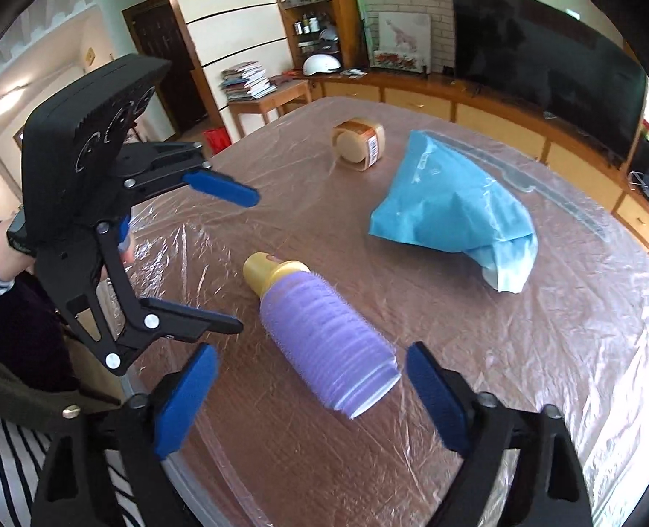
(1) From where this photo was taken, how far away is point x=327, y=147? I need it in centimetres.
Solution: 28.4
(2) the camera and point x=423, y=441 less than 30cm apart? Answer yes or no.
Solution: Yes
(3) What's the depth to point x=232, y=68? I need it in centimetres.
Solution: 132.2
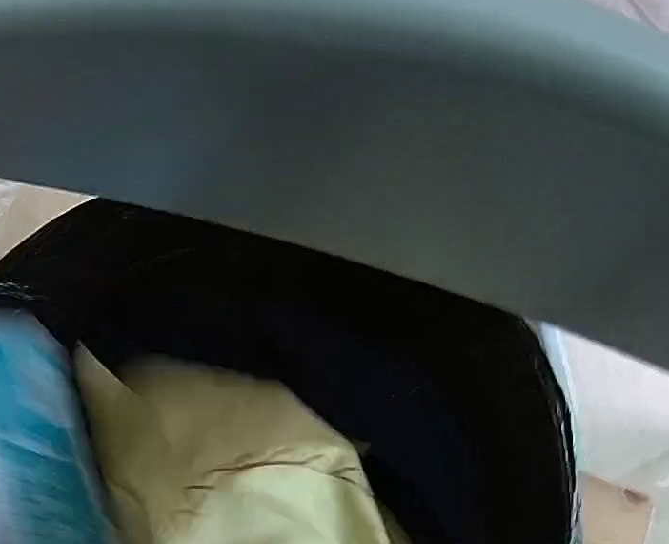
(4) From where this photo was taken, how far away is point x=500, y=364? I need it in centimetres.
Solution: 16.9
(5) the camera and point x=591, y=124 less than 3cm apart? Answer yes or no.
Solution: No
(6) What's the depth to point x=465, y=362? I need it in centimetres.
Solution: 17.4
